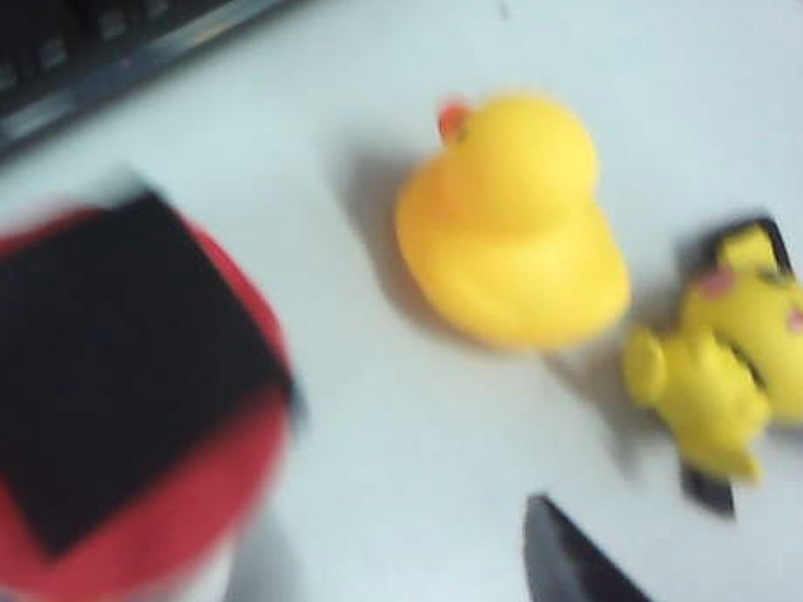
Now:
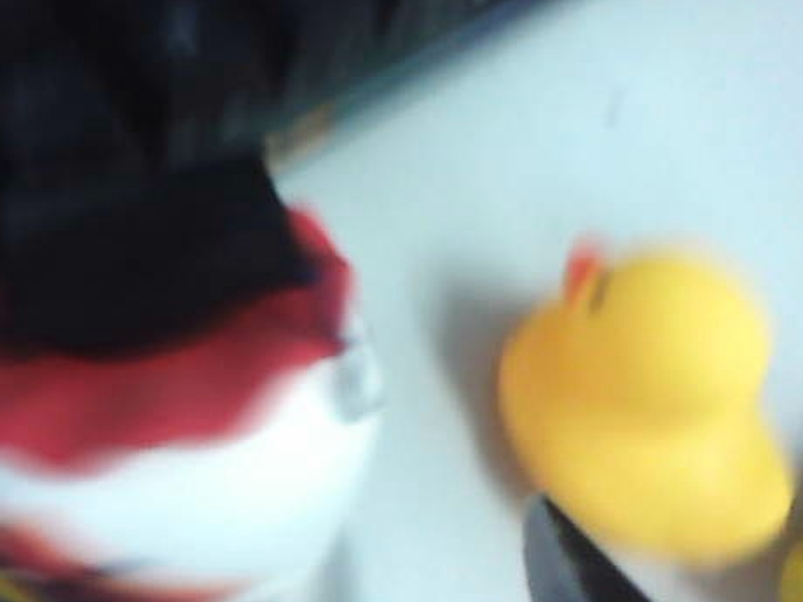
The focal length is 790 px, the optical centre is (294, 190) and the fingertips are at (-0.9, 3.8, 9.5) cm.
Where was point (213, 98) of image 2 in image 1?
out of view
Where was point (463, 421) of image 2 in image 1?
[366, 259]
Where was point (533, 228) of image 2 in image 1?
[429, 100]
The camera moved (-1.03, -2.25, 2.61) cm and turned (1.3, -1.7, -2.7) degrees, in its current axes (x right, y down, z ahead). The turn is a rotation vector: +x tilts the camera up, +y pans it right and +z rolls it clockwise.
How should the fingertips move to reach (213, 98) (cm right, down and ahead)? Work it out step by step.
Same point in image 1: out of view, so can't triangulate
Estimated depth: about 11.8 cm
Right of the camera = (x - centre x) * depth / focal length = (213 - 294) * 11.8 / 790 = -1.2 cm
Down from the camera = (y - centre y) * depth / focal length = (98 - 190) * 11.8 / 790 = -1.4 cm
Offset = (right, down, depth) - fingertips = (-1.2, -1.4, 11.8) - (-0.9, 3.8, 9.5) = (-0.3, -5.2, 2.3) cm
Between the fingers? no
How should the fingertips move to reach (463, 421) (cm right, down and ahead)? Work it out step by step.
Same point in image 1: (366, 259)
Lens distortion: small
With the camera's turn undone = (366, 259) rotated by (-1.3, 1.7, 2.7) degrees = (386, 281)
Shift in y = 281 - 421 = -140 px
Pixels from centre = 281 - 190 = 91 px
Depth = (focal length * move down - pixels from centre * move ahead) / shift = (790 * (-2.25) - 91 * 2.61) / (-140) = (-1777.5 - 237.51) / (-140) = -2015.01 / (-140) = 14.4 cm
Right of the camera = (x - centre x) * depth / focal length = (463 - 294) * 14.4 / 790 = 3.1 cm
Down from the camera = (y - centre y) * depth / focal length = (421 - 190) * 14.4 / 790 = 4.2 cm
Offset = (right, down, depth) - fingertips = (3.1, 4.2, 14.4) - (-0.9, 3.8, 9.5) = (4.0, 0.4, 4.9) cm
Between the fingers? no
